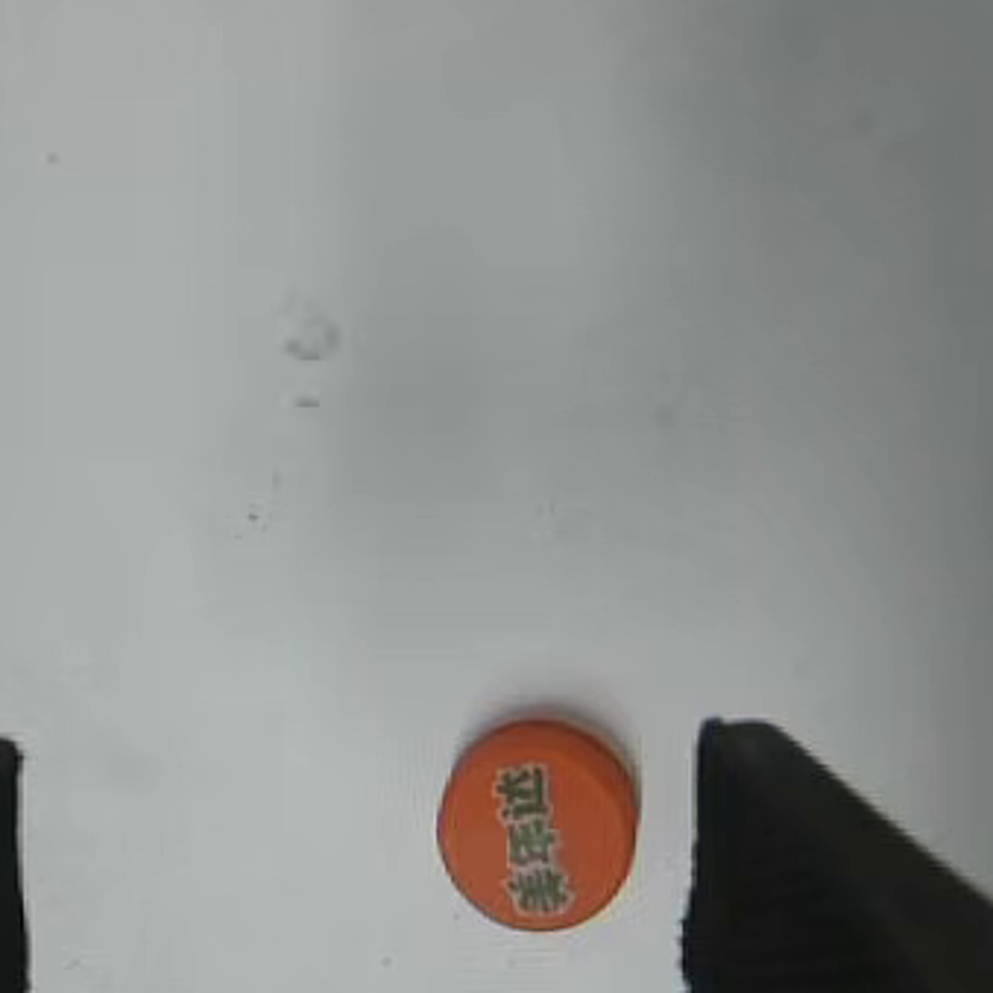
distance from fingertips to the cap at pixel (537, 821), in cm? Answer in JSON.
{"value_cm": 8.7}
